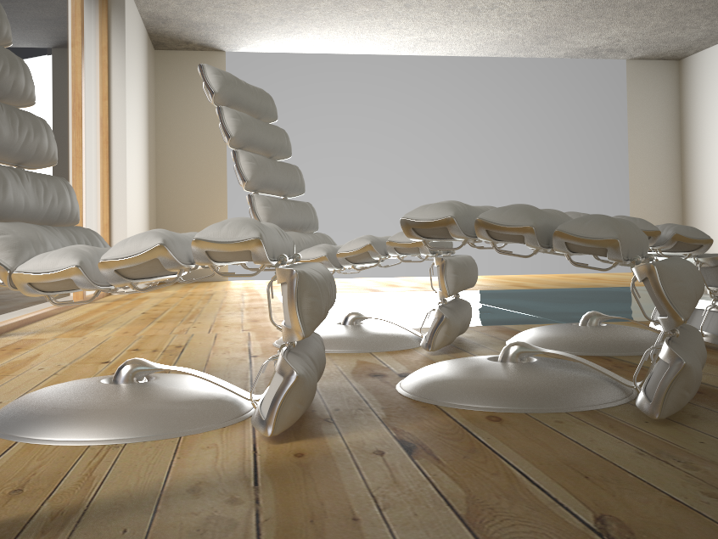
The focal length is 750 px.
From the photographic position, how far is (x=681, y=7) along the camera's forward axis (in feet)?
22.0

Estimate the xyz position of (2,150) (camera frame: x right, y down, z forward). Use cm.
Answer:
(-76, -25, 158)

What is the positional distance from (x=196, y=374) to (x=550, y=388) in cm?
73

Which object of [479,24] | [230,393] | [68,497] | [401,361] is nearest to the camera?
[68,497]

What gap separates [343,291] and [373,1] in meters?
2.56

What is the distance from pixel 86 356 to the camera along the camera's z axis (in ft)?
7.85

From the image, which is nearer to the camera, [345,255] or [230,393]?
[230,393]

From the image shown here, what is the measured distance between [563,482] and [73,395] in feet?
3.03

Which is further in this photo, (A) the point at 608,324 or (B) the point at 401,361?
(A) the point at 608,324

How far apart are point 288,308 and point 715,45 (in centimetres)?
819

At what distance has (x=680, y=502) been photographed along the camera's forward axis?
1002 millimetres

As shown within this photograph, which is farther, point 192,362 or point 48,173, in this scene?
point 48,173

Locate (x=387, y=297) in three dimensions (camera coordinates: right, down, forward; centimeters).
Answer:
(19, 18, 501)

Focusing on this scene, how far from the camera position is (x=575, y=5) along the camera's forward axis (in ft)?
21.7

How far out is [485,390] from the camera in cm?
160

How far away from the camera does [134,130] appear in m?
6.20

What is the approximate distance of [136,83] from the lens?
20.7ft

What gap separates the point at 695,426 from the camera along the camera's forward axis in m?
1.40

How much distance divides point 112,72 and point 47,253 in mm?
4812

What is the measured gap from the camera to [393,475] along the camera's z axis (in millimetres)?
1123

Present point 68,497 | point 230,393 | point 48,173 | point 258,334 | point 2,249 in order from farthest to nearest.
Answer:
1. point 48,173
2. point 258,334
3. point 230,393
4. point 2,249
5. point 68,497

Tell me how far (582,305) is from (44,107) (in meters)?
3.05

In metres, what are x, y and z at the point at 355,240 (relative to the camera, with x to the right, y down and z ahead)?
(-0.01, -0.09, 2.40)
